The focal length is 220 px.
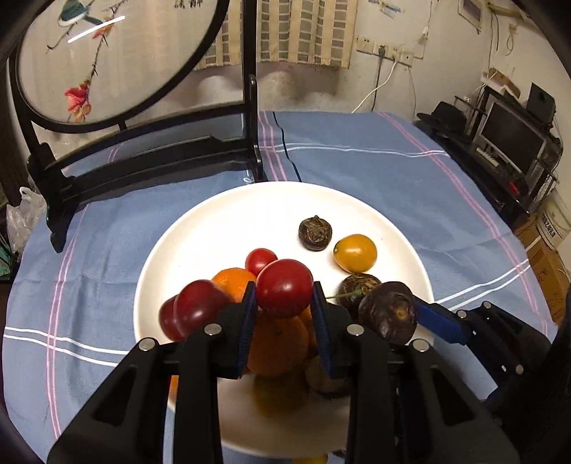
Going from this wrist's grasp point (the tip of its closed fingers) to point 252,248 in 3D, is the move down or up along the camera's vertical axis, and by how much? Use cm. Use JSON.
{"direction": "up", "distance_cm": 2.1}

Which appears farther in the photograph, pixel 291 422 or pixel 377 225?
pixel 377 225

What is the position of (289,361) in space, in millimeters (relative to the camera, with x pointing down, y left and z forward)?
(71, -4, 108)

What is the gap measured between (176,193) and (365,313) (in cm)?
27.7

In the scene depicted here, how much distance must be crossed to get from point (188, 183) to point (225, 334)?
0.267m

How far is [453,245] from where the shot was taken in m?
0.238

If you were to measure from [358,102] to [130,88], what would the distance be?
3.369 ft

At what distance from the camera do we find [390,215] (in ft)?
0.871

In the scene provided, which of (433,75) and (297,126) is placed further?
(433,75)

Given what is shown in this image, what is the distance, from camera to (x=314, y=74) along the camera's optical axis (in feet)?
2.536

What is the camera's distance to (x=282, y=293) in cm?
10.3

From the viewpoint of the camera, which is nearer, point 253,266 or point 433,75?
point 253,266

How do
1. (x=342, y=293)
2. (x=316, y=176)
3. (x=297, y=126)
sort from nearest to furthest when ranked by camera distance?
(x=342, y=293) < (x=316, y=176) < (x=297, y=126)

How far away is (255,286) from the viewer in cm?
11.1

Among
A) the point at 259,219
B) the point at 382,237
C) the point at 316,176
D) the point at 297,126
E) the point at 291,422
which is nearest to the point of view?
the point at 291,422

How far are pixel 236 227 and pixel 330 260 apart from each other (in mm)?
102

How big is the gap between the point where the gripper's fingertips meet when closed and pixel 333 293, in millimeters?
79

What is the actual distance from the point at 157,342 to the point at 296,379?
0.088 metres

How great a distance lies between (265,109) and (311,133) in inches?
23.99

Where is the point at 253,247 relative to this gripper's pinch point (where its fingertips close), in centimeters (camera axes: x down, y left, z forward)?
(-2.2, 3.0, 8.9)

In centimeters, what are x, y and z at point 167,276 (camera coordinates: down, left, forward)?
(3.8, 10.5, 17.9)

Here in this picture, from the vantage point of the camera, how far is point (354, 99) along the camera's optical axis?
2.892ft

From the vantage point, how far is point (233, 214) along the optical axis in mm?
229

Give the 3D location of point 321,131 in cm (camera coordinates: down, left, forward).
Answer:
(-20.9, -7.9, 40.7)

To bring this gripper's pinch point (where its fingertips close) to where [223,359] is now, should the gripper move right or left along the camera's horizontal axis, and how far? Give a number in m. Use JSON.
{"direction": "left", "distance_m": 0.020}

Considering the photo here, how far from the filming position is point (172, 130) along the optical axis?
15.40 inches

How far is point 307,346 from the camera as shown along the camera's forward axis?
0.383 ft
